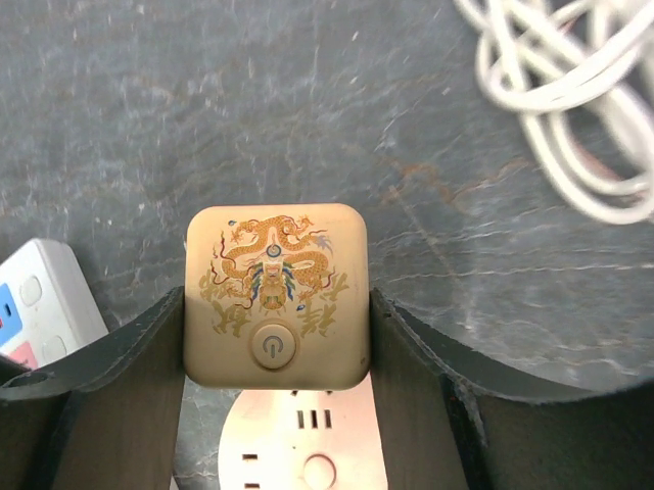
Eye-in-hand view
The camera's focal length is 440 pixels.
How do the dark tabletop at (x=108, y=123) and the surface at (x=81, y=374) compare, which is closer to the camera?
surface at (x=81, y=374)
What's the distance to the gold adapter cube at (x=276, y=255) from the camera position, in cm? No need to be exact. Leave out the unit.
13
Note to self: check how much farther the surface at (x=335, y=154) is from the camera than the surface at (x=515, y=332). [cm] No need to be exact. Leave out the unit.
3
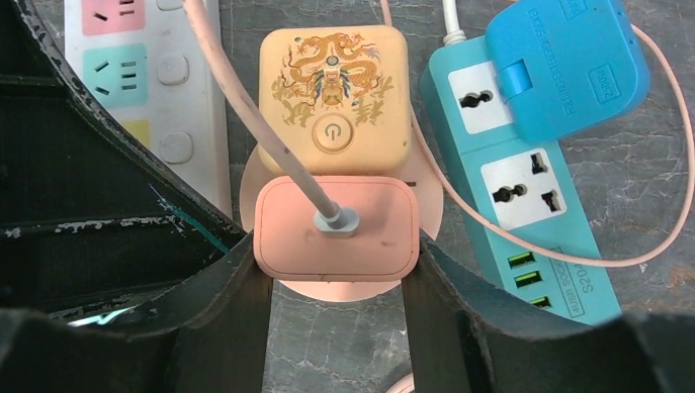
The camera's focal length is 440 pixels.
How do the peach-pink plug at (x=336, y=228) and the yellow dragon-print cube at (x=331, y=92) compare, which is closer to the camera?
peach-pink plug
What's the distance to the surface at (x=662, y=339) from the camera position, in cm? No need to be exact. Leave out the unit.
3
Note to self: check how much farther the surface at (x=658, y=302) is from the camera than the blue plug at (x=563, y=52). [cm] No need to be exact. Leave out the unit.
5
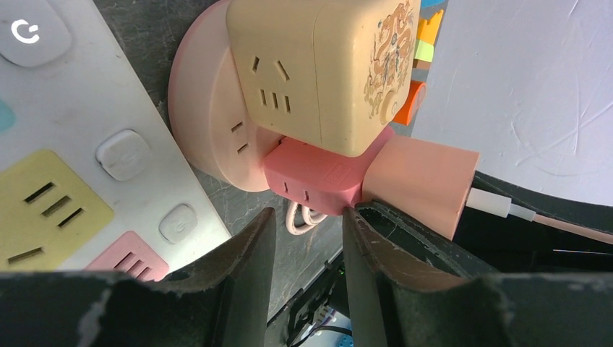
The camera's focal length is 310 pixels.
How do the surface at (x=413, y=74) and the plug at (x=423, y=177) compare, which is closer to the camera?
plug at (x=423, y=177)
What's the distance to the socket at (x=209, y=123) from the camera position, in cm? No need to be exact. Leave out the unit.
12
